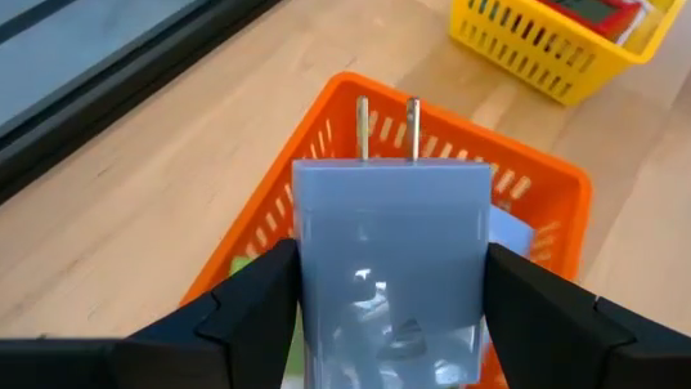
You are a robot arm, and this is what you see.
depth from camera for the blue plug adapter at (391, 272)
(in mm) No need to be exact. 94
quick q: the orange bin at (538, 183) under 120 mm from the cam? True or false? false
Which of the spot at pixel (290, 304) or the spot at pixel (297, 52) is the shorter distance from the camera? spot at pixel (290, 304)
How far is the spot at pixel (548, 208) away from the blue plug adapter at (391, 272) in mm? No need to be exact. 109
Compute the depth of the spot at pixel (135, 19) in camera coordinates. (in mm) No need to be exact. 1394
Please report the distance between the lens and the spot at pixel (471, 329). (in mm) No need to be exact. 99
